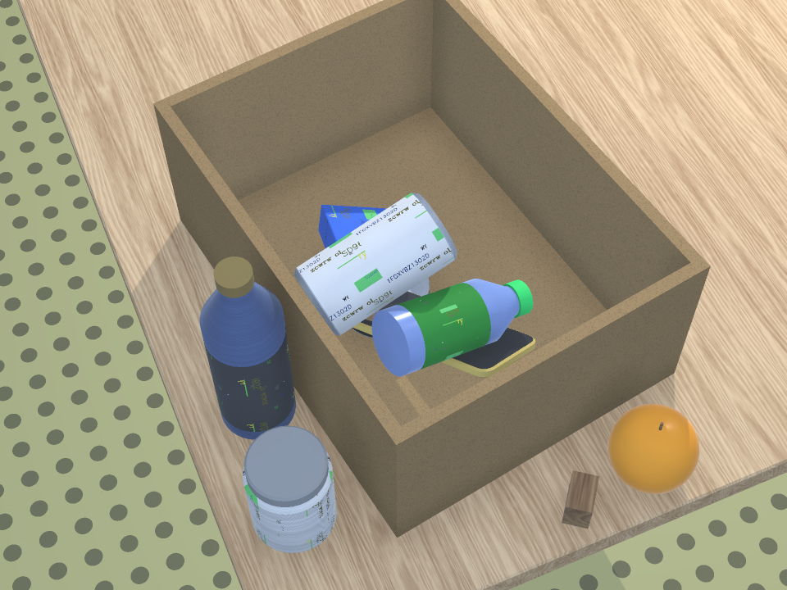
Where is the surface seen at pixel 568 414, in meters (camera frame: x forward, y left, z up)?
(1.120, -0.150, -0.102)

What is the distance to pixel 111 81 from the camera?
55.13 inches

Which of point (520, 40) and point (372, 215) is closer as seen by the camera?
point (372, 215)

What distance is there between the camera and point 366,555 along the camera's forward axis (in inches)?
43.23

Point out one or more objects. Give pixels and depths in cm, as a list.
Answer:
- jar (289, 489): 102.0 cm

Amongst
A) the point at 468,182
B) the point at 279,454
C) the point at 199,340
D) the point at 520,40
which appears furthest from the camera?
the point at 520,40

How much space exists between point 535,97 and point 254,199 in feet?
1.028

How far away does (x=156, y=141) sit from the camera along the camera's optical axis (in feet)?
4.440

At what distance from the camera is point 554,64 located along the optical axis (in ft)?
4.628

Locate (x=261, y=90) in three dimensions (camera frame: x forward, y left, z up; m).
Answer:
(1.205, 0.122, 0.188)

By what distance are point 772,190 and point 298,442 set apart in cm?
57.4

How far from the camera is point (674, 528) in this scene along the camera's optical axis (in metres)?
1.926

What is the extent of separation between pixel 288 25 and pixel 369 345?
0.427 metres

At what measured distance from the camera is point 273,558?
3.600 feet

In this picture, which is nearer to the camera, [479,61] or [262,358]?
[262,358]

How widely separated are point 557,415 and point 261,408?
0.822 ft

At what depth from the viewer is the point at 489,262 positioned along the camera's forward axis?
1262 mm

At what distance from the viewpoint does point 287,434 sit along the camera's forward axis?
1.046 metres
